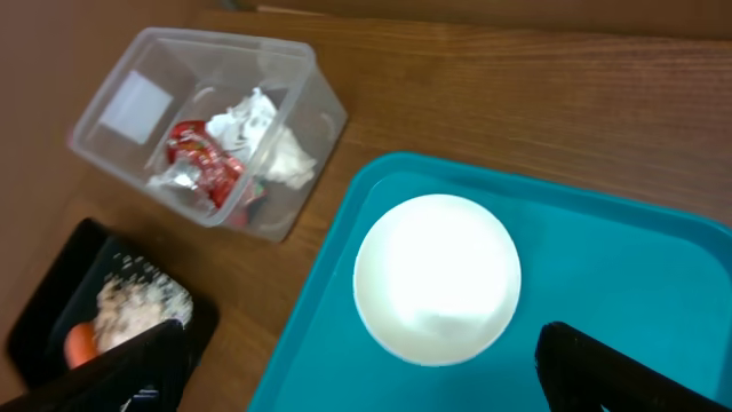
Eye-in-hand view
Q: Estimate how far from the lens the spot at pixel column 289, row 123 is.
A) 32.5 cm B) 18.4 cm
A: A
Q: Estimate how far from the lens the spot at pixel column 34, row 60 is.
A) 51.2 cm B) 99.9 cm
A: A
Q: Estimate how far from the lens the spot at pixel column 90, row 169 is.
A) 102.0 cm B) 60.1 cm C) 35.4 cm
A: B
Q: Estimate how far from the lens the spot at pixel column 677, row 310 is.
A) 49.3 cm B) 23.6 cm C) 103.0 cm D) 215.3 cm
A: B
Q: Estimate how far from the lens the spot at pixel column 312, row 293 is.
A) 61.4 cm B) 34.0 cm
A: B
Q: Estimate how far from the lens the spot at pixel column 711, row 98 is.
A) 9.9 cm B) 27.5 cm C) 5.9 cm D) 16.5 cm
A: B
